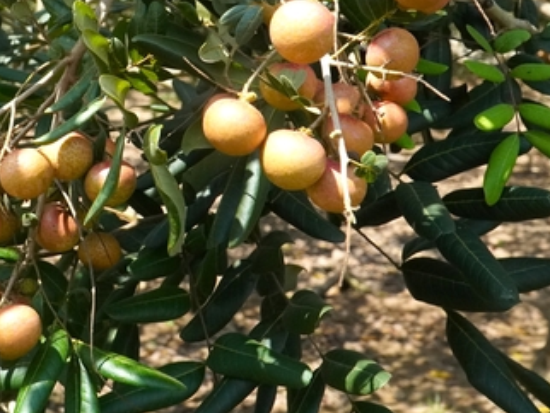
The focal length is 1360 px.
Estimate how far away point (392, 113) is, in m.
0.551
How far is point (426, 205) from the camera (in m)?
0.619
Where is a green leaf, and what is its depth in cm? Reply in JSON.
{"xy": [491, 372], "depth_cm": 65.3}
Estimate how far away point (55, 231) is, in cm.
57.7
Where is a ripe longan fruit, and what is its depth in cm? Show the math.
Pixel: (292, 159)
Opposite edges: (263, 145), (323, 173)
Apparent size = √((323 − 263)² + (173 − 145)²) = 66 px
Physical size ≈ 2.4 cm
Depth = focal length × physical size / apparent size = 1360 × 2.4 / 66 = 49.5 cm
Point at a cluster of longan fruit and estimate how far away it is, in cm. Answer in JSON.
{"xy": [354, 104], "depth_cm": 54.4}
